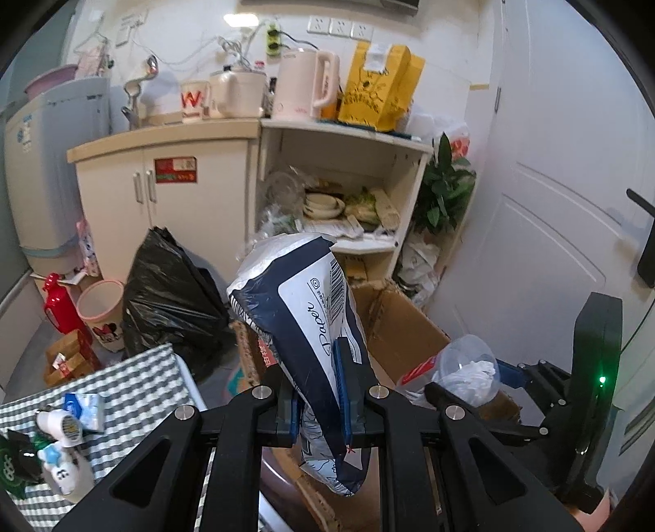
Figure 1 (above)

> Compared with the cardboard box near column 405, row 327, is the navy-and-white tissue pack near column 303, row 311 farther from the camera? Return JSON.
{"estimate": false}
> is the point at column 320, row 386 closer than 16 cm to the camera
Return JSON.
{"estimate": true}
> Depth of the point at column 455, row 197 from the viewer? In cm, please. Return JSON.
{"estimate_cm": 74.9}
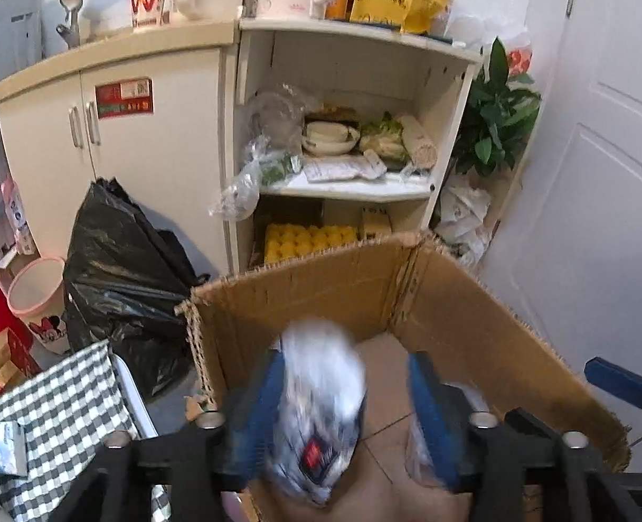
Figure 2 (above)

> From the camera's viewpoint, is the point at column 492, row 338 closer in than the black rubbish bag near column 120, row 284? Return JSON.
{"estimate": true}
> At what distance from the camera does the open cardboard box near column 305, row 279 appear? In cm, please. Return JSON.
{"estimate_cm": 26.3}
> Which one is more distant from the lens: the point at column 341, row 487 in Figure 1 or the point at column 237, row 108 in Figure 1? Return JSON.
{"estimate": "point at column 237, row 108 in Figure 1"}
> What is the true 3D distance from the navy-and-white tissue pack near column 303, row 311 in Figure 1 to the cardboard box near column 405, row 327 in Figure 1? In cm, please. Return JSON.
{"estimate_cm": 29.7}
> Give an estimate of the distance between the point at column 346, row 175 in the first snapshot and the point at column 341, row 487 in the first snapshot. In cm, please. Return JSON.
{"estimate_cm": 107.0}
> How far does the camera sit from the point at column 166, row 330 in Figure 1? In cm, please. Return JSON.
{"estimate_cm": 67.3}
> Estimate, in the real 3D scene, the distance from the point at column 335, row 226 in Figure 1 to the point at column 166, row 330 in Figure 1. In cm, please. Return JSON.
{"estimate_cm": 65.4}
